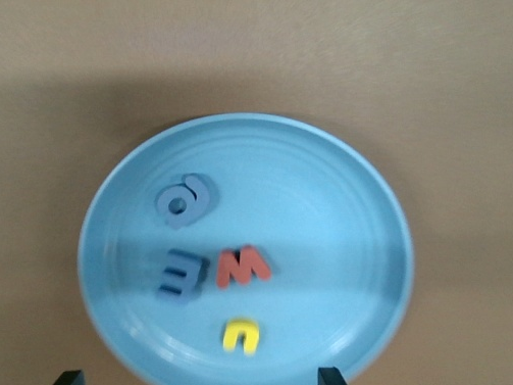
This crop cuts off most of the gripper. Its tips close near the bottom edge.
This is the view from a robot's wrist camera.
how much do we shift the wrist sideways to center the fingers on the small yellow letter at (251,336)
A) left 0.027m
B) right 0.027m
B
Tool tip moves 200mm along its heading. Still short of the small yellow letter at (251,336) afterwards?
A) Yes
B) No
B
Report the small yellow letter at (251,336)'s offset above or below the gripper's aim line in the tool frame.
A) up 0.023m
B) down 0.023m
B
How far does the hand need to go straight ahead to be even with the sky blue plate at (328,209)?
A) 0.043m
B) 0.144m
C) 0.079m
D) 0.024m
C
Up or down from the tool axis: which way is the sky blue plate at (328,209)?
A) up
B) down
A
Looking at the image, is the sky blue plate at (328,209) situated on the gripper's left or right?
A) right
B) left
A
